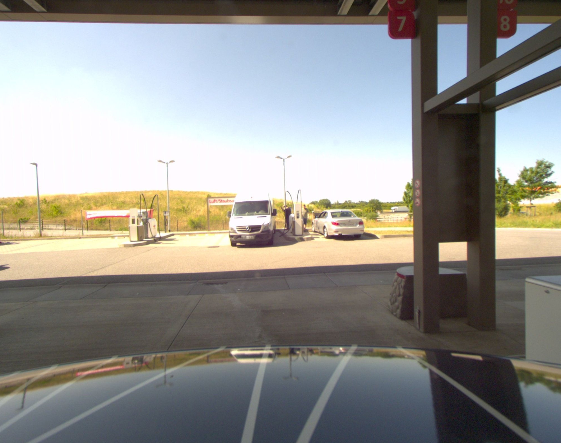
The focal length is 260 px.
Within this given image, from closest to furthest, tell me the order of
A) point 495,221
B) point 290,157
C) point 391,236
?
point 495,221
point 391,236
point 290,157

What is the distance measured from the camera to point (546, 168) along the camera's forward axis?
85.7 feet

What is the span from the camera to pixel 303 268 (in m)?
7.21

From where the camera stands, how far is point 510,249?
9731 millimetres

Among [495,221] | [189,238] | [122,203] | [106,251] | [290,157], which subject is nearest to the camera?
[495,221]

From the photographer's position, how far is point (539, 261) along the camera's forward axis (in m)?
7.67

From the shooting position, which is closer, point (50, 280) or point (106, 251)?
point (50, 280)

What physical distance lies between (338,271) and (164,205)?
143 ft

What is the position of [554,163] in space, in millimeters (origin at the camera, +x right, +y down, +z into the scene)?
(26387, -5559, 25987)

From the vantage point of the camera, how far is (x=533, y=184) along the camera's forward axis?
87.1ft

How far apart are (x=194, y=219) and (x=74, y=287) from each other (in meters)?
30.7

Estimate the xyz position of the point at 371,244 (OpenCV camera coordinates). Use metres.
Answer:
(4.03, 1.04, 11.68)

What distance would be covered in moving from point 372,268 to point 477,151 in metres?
4.62

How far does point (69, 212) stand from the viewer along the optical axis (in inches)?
1536

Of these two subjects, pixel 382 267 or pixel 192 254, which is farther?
pixel 192 254

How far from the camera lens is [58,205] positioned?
38580 mm

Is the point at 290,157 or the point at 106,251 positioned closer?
the point at 106,251

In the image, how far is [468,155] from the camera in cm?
313

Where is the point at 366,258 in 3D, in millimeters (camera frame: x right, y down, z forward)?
(2792, 1223, 8568)

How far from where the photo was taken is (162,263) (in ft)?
28.1

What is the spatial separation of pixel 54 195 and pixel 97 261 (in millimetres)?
53919

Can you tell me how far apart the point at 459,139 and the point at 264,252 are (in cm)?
809

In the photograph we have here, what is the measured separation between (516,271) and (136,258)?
1162cm
